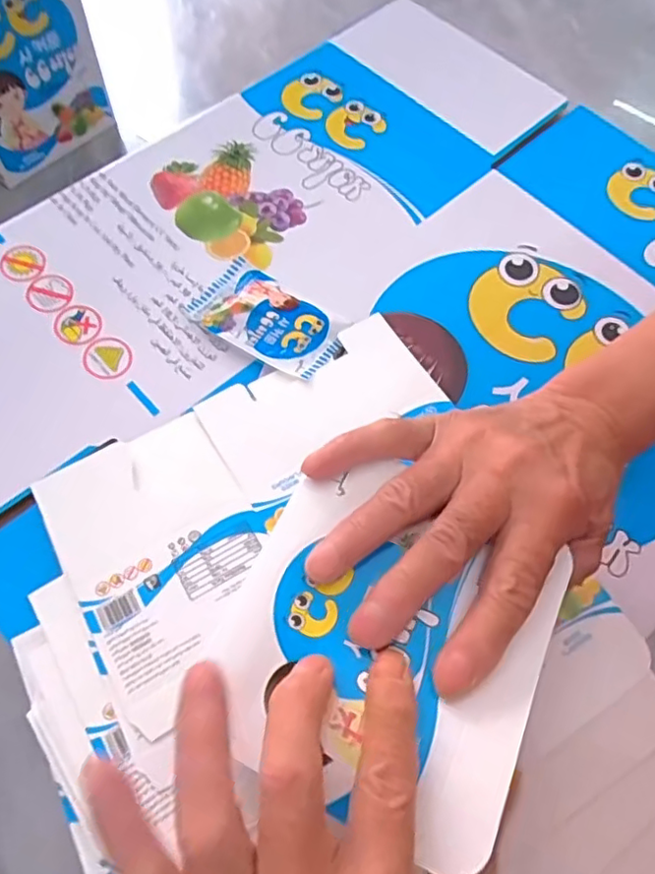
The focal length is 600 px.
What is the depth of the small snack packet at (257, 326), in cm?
41.6
